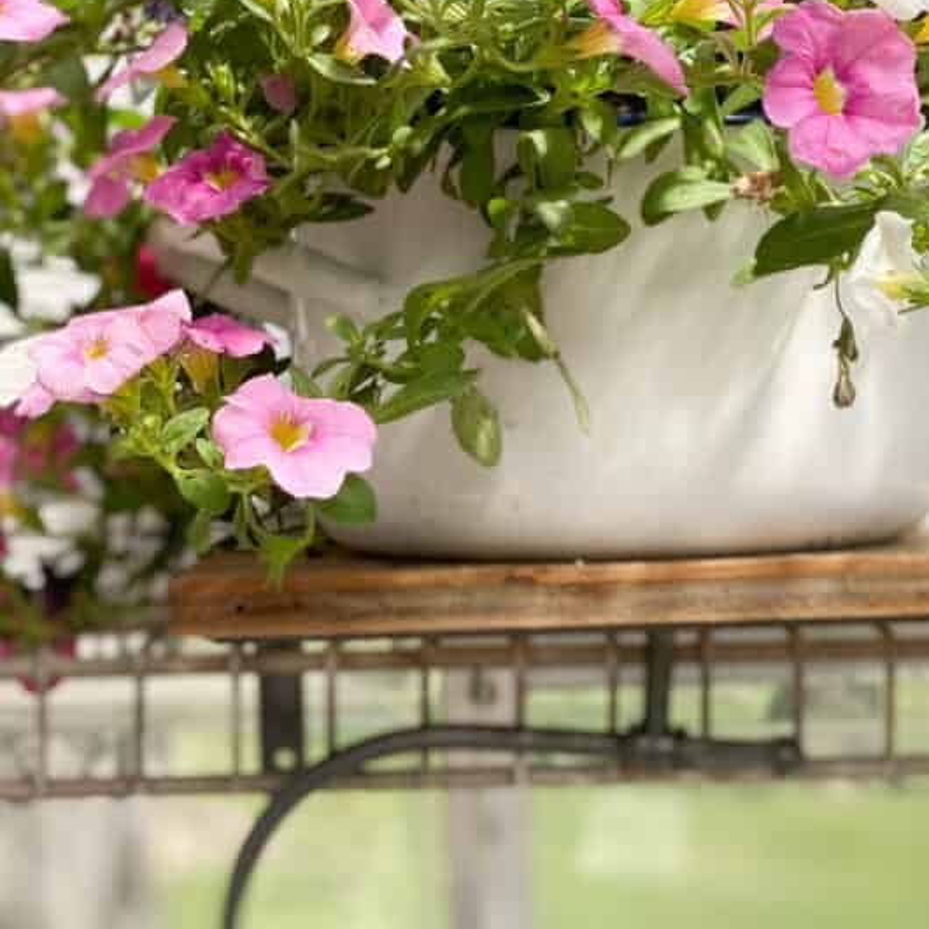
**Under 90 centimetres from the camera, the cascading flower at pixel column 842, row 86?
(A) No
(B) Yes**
(B) Yes

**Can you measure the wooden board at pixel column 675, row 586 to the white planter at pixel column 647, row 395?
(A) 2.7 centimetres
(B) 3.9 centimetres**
(B) 3.9 centimetres

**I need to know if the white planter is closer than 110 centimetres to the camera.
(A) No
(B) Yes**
(B) Yes

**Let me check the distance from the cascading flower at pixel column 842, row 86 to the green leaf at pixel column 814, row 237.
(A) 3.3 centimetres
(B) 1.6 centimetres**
(A) 3.3 centimetres

